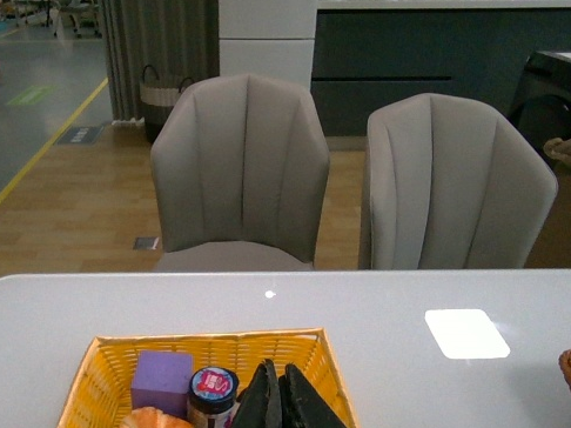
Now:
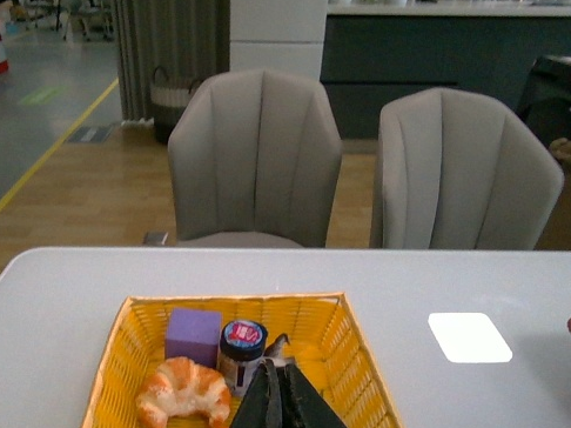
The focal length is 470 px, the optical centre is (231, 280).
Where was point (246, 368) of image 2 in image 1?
[216, 420]
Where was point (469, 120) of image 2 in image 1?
[460, 127]
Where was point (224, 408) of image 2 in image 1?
out of view
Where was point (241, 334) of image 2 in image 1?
[210, 384]
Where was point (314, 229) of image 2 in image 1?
[303, 239]
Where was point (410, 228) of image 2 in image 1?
[401, 239]
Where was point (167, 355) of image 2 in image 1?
[133, 406]
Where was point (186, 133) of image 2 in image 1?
[169, 142]
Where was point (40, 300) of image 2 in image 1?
[10, 333]
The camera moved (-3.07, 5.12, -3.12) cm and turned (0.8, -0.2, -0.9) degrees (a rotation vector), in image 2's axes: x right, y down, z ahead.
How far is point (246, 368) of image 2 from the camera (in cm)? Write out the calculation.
Same point in image 1: (216, 420)
Lens distortion: small
With the camera's turn undone = (216, 420) rotated by (-0.8, 0.2, 0.9) degrees = (215, 427)
Disparity in y = 427 - 368 = 59 px
Pixels from centre = 427 - 280 = 147 px
Depth = (focal length * move down - pixels from centre * move ahead) / disparity = (470 * 5.12 - 147 * (-3.12)) / 59 = (2406.4 - (-458.64)) / 59 = 2865.04 / 59 = 48.6 cm
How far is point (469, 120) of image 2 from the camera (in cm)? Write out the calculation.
Same point in image 1: (460, 127)
Lens distortion: small
With the camera's turn undone = (460, 127) rotated by (-0.8, 0.2, 0.9) degrees = (463, 138)
Disparity in y = 138 - 120 = 18 px
Pixels from centre = 138 - 280 = -142 px
Depth = (focal length * move down - pixels from centre * move ahead) / disparity = (470 * 5.12 - (-142) * (-3.12)) / 18 = (2406.4 - 443.04) / 18 = 1963.36 / 18 = 109.1 cm
